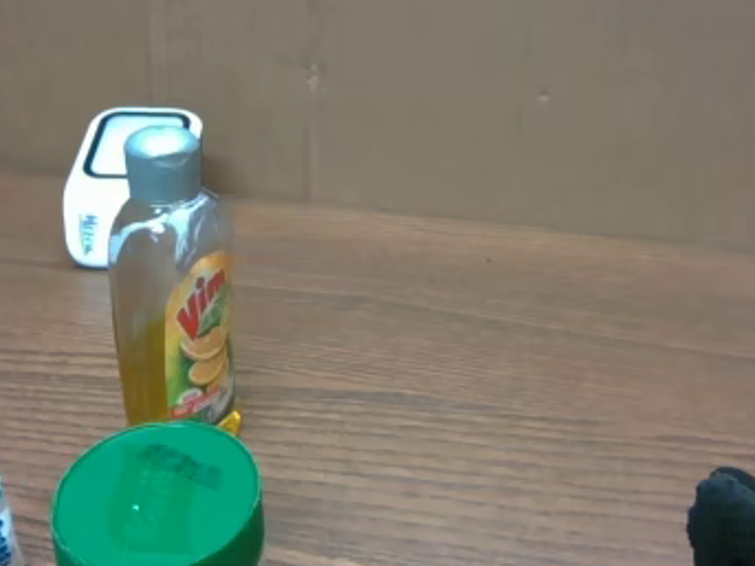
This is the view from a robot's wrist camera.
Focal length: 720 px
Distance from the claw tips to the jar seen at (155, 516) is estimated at 0.141 m.
